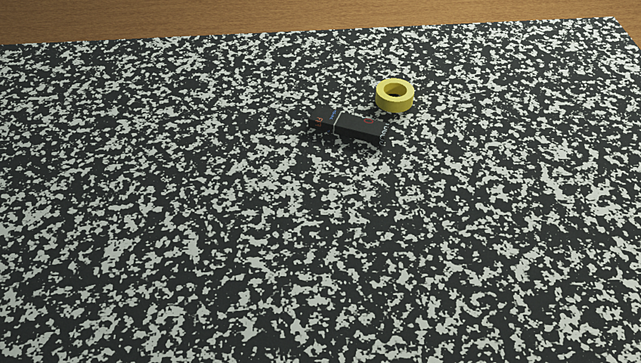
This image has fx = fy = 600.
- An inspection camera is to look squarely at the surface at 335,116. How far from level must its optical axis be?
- 90°.
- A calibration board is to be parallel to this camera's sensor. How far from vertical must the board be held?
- 46°.
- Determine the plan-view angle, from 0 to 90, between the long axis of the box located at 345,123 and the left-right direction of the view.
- 20°.
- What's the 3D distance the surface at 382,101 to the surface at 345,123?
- 3 inches.
